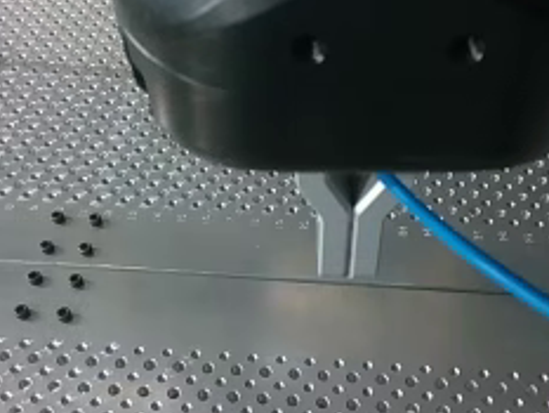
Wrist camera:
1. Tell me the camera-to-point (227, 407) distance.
0.472 m.
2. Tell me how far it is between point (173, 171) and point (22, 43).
0.245 m.
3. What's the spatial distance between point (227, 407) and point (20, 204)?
0.252 m.
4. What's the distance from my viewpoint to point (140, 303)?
0.527 m.
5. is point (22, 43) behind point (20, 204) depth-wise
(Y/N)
Y.
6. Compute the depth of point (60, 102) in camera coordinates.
0.677 m.
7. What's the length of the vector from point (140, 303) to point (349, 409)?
0.171 m.
